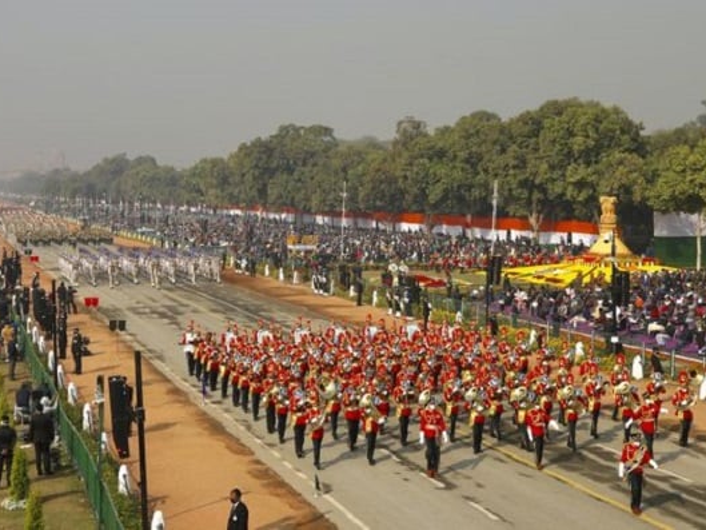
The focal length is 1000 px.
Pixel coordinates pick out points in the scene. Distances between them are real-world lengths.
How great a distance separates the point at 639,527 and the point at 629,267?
108 feet

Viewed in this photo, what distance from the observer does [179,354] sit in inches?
1662

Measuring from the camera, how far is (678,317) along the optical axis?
44.0m

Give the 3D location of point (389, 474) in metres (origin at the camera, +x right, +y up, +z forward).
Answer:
(0.86, -5.02, 24.13)

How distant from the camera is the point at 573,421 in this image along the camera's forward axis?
2608cm

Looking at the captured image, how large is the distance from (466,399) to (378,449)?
2694mm

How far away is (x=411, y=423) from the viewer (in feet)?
97.3

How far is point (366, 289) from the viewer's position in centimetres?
6658

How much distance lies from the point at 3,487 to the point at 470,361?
14848mm

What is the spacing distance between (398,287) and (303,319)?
252 inches

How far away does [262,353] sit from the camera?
30757 millimetres

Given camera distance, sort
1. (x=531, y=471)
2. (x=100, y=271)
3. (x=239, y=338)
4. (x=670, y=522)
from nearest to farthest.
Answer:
(x=670, y=522), (x=531, y=471), (x=239, y=338), (x=100, y=271)

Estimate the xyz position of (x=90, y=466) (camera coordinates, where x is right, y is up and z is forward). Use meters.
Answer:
(-5.43, -4.17, 20.43)

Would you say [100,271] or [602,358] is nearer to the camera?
[602,358]

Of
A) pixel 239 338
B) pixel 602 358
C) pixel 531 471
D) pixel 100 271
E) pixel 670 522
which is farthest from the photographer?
pixel 100 271

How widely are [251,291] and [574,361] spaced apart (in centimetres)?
3231

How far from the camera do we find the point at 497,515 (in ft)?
68.9

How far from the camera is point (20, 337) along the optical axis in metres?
40.4

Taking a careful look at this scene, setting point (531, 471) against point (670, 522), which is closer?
point (670, 522)

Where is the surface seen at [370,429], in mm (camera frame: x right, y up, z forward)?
(420, -4032, 24725)

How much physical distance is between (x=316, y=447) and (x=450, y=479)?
327 centimetres

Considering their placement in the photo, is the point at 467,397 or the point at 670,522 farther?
the point at 467,397

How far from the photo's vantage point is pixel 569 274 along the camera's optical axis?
50.6 m
